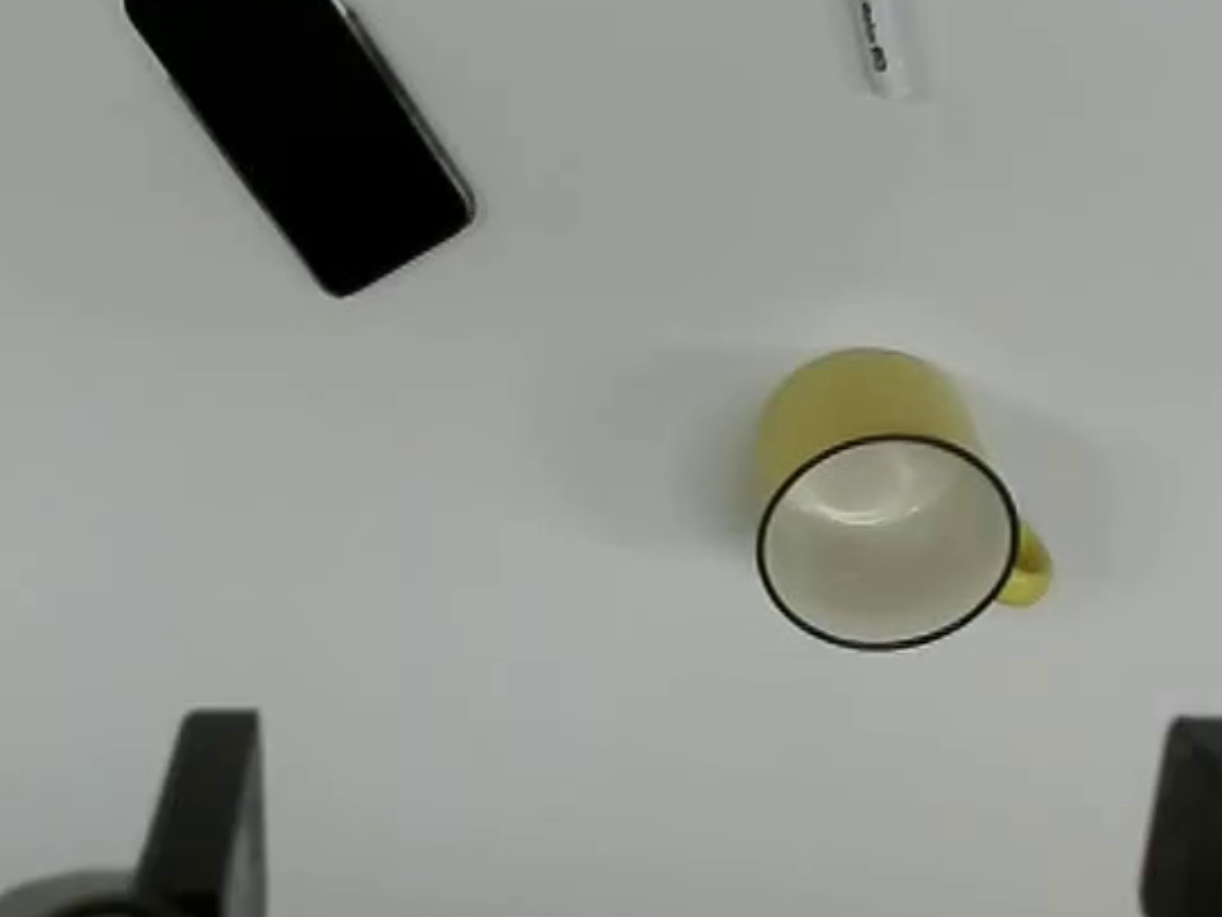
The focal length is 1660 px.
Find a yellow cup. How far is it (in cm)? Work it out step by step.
Location: (895, 531)
Edges: (797, 374), (943, 636)
Size in the image = sqrt((943 - 797)**2 + (636 - 374)**2) = 300 px
True size ~ 12.0 cm
Distance = focal length * true size / size in the image = 1660 * 12.0 / 300 = 66.4 cm
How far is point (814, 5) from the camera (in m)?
0.604
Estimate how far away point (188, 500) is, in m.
0.757
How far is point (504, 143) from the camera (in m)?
0.646
